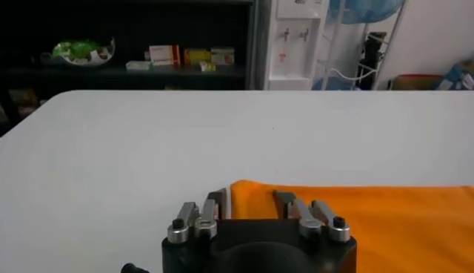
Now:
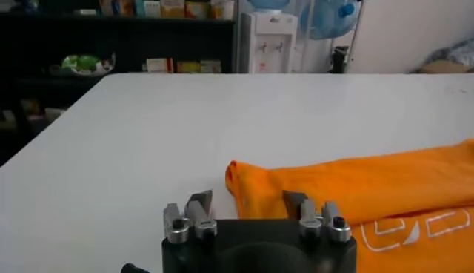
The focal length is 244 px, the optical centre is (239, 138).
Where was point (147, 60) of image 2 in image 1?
[150, 47]
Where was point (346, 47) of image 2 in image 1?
[384, 34]
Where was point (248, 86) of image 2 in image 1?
[272, 119]
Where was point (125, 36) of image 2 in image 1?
[125, 19]
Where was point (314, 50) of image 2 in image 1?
[345, 37]
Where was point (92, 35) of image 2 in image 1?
[88, 17]
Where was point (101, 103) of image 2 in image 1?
[16, 163]
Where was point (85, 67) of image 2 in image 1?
[80, 55]
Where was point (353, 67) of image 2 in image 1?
[388, 56]
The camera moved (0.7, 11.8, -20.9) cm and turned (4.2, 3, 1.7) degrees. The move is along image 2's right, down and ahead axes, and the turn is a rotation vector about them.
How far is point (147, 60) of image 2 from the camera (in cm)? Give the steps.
In image 1: (150, 47)
Lens distortion: small
With the camera's turn undone = (150, 47) rotated by (-4.2, -3, -1.7) degrees = (135, 68)
Disparity in x = 135 - 147 = -12 px
Pixels from centre = 135 - 239 = -104 px
Depth = (focal length × move right - pixels from centre × move ahead) / disparity = (244 × 0.7 - (-104) × (-20.9)) / (-12) = (170.8 - 2173.6) / (-12) = -2002.8 / (-12) = 166.9 cm
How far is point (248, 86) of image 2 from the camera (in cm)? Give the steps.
In image 1: (272, 119)
Lens distortion: small
With the camera's turn undone = (272, 119) rotated by (-4.2, -3, -1.7) degrees = (259, 136)
Disparity in y = 136 - 86 = 50 px
Pixels from centre = 136 - 138 = -2 px
Depth = (focal length × move down - pixels from centre × move ahead) / disparity = (244 × 11.8 - (-2) × (-20.9)) / 50 = (2879.2 - 41.8) / 50 = 2837.4 / 50 = 56.7 cm
